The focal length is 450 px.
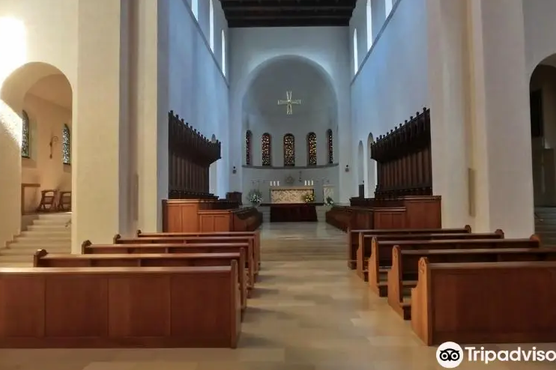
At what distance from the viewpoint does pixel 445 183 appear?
9265mm

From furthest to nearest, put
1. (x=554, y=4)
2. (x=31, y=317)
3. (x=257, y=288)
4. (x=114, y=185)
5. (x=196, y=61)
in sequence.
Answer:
(x=196, y=61) > (x=554, y=4) > (x=114, y=185) > (x=257, y=288) > (x=31, y=317)

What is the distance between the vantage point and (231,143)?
2408cm

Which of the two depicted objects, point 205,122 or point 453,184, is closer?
point 453,184

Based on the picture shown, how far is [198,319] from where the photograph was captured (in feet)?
13.3

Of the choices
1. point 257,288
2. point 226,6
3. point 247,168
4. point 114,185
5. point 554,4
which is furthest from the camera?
point 247,168

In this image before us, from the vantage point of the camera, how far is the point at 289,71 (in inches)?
1061

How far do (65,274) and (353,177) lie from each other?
67.6ft

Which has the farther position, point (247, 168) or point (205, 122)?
point (247, 168)

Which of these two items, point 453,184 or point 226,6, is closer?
point 453,184

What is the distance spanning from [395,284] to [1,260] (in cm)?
878

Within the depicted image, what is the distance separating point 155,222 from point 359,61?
51.6 feet

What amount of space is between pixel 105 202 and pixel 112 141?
1.13 metres

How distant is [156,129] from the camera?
9.71 meters

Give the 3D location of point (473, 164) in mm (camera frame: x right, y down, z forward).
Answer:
(3808, -400, 8618)

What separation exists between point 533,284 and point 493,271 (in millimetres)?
385

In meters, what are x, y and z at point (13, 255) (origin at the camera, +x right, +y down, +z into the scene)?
(-5.92, 1.59, 10.14)

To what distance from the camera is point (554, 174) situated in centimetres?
1202

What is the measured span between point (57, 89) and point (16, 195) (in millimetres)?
4583

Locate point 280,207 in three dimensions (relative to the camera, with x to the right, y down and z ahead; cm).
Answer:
(13, 112, 2197)

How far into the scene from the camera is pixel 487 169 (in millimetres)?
8102

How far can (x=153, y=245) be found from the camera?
6056 mm

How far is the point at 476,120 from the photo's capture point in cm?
854
